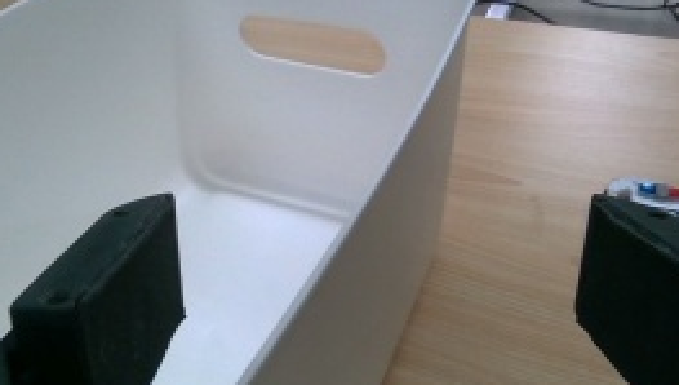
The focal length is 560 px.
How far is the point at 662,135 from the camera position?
1.240 feet

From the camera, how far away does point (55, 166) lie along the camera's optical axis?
26.7cm

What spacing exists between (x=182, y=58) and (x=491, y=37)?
285 millimetres

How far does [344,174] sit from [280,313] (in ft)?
0.29

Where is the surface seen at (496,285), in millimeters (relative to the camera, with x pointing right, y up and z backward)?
(82, -49, -295)

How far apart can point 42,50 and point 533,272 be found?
266mm

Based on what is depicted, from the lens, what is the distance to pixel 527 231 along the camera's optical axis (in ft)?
1.05

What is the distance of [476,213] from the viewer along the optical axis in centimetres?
33.3

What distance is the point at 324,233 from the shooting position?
1.064 feet

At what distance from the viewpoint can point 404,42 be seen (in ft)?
0.89

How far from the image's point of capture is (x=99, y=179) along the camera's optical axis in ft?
0.96

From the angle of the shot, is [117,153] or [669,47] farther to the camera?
[669,47]

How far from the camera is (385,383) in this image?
25.7cm

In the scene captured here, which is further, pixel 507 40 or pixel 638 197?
pixel 507 40

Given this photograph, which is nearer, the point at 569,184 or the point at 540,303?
the point at 540,303

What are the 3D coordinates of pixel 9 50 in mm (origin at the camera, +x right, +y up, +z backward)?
(-143, 61, -238)

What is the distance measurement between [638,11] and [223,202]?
1.89 m
